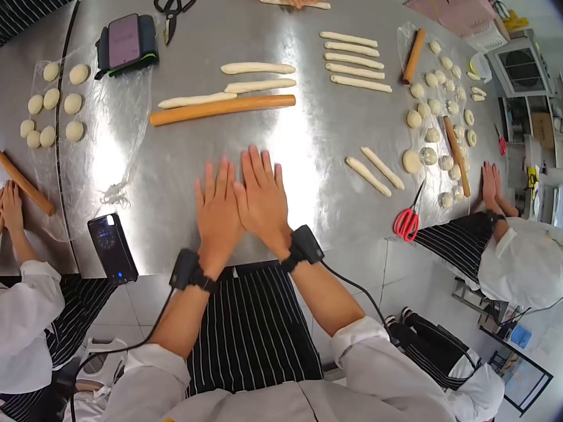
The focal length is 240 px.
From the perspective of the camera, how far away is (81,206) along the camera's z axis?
0.387 metres

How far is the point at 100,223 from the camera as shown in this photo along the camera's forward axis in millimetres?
399

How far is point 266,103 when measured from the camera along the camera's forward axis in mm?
451

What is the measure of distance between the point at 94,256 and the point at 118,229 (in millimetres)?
93

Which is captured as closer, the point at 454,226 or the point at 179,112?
the point at 179,112

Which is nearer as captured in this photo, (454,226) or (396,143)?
(396,143)

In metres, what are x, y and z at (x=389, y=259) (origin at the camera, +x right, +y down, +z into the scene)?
(0.874, 0.379, 1.726)

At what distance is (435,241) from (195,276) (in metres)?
0.992

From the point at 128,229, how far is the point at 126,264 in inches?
77.13

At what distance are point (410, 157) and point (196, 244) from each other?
603 millimetres

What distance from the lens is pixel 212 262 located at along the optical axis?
16.31 inches

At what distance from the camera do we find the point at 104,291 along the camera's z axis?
1.478 feet

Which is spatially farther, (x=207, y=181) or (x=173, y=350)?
(x=207, y=181)

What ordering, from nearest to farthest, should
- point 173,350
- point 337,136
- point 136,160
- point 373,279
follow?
point 173,350, point 136,160, point 337,136, point 373,279

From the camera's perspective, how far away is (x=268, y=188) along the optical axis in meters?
0.468

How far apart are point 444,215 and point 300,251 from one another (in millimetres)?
582

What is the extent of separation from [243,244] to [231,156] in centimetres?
19.1

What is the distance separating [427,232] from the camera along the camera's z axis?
0.864 meters

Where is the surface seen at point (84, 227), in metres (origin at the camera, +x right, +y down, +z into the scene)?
(-0.434, 0.036, 0.391)

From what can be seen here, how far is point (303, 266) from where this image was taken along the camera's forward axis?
41.2cm

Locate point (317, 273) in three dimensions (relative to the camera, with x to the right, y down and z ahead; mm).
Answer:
(63, 107, 396)

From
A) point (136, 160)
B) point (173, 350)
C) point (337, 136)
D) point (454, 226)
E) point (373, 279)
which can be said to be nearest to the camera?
point (173, 350)

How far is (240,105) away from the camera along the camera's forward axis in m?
0.440
